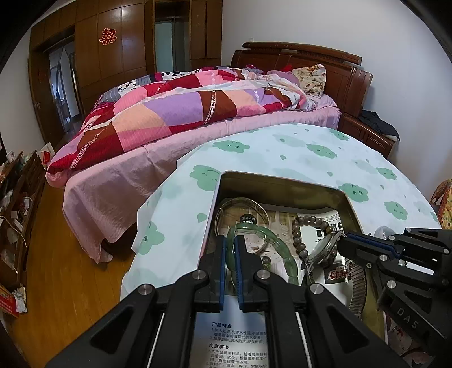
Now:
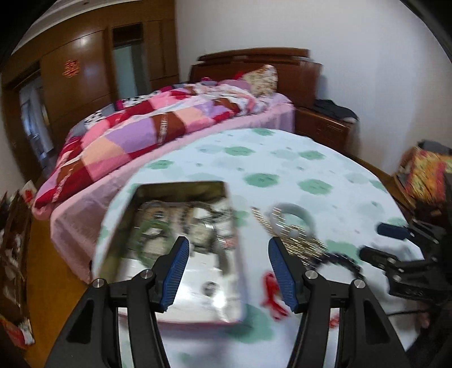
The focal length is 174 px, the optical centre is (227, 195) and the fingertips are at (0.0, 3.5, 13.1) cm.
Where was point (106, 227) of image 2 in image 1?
[159, 215]
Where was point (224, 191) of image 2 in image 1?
[340, 203]
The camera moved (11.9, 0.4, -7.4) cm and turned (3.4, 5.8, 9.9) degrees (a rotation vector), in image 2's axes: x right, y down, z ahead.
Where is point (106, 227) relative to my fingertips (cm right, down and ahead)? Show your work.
In image 1: (159, 215)
Lens distortion: too large to triangulate
Estimated depth: about 24.1 cm
Right of the camera: about -20.7 cm
Down from the camera: about 5.5 cm
From the fingertips = (right, down, depth) - fingertips = (-20.7, 5.5, 24.1) - (0.0, 3.5, 13.1) = (-20.7, 2.0, 11.0) cm
Is that point where the fingertips would close? no
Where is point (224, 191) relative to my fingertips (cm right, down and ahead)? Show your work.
In image 1: (340, 203)
Lens distortion: too large to triangulate
Estimated depth: about 27.3 cm
Right of the camera = (x - centre x) * depth / focal length = (224 - 227) * 27.3 / 174 = -0.5 cm
Down from the camera = (y - centre y) * depth / focal length = (191 - 195) * 27.3 / 174 = -0.6 cm
From the fingertips = (right, down, depth) - fingertips = (-0.5, -0.6, 27.3) - (0.0, 3.5, 13.1) = (-0.5, -4.1, 14.2) cm
Is that point where the fingertips would close? no
